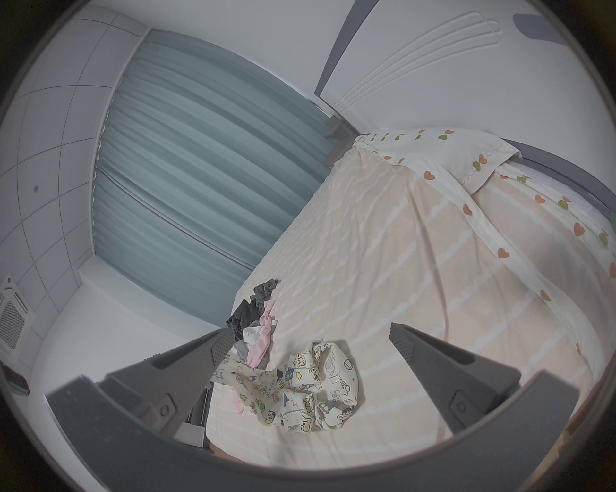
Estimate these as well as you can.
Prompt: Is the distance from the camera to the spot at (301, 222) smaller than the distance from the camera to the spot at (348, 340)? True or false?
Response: false

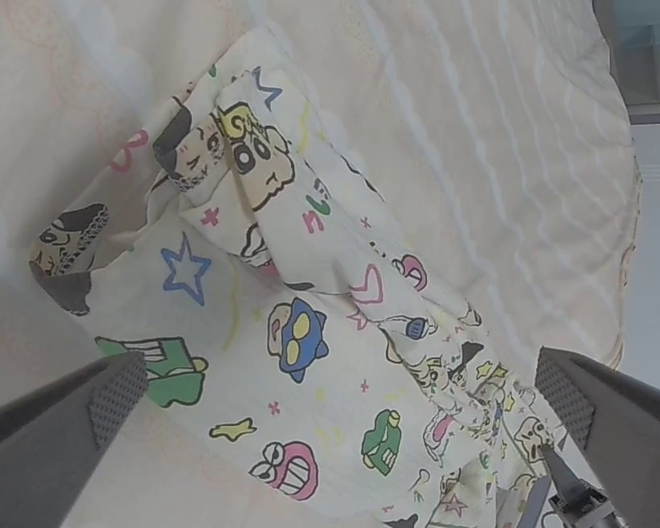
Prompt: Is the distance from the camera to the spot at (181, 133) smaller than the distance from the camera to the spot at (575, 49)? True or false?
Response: true

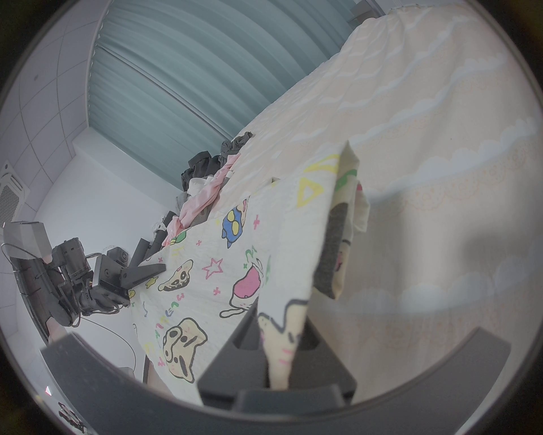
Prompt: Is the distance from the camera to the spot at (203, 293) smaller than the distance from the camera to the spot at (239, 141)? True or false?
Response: true

